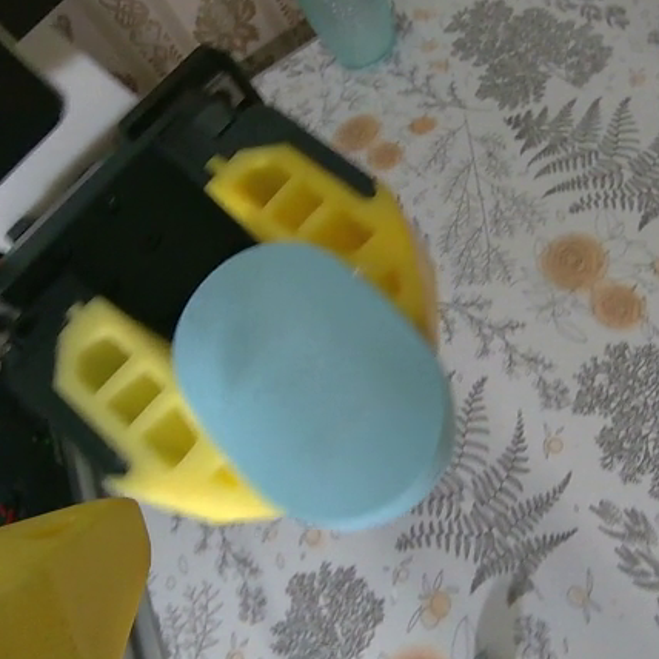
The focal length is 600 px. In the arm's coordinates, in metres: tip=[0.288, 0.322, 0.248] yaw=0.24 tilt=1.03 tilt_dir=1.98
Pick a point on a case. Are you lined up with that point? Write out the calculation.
Case: at (314, 388)
Where the gripper would land if it went straight down: (553, 625)
Offset right in the picture ≈ -0.016 m
Offset up in the picture ≈ 0.022 m
Picture right, in the arm's axes = (cos(yaw), sin(yaw)) = (cos(0.24), sin(0.24)) = (0.971, 0.238)
Picture up, in the arm's axes = (-sin(yaw), cos(yaw)) = (-0.238, 0.971)
Move = offset right × picture right + offset up × picture up = -0.016 × (0.971, 0.238) + 0.022 × (-0.238, 0.971) = (-0.021, 0.018) m
Target = tip + move = (0.288, 0.322) + (-0.021, 0.018) = (0.267, 0.340) m
Length of the move = √((-0.021)² + 0.018²) = 0.028 m
Lined up (within 0.02 m)? 0.028 ≥ 0.02, so no
